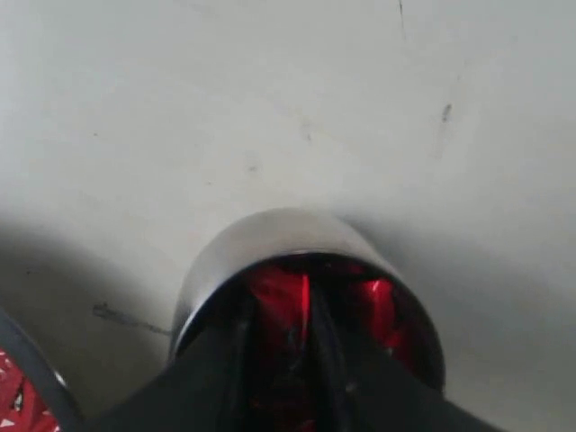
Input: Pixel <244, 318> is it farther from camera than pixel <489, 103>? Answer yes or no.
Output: No.
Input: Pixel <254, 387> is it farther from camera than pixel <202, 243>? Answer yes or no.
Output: No.
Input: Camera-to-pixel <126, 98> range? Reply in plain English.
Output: Pixel <126, 98> sits about 170 millimetres away.
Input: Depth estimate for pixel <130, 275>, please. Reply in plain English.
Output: Pixel <130, 275> sits about 175 millimetres away.
